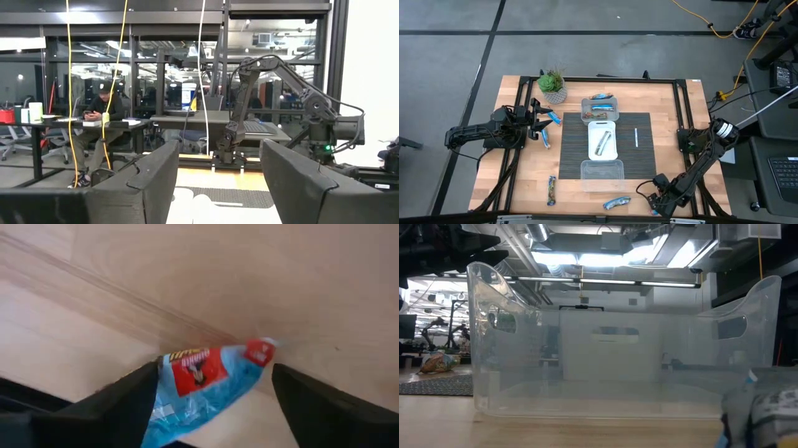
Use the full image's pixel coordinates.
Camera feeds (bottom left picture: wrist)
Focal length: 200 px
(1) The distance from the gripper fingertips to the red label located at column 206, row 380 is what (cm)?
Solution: 1.6 cm
